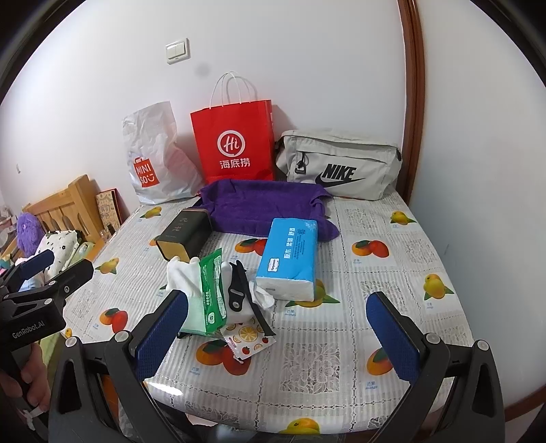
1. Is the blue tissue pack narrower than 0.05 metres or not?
No
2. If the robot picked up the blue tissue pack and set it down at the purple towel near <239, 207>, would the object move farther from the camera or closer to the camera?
farther
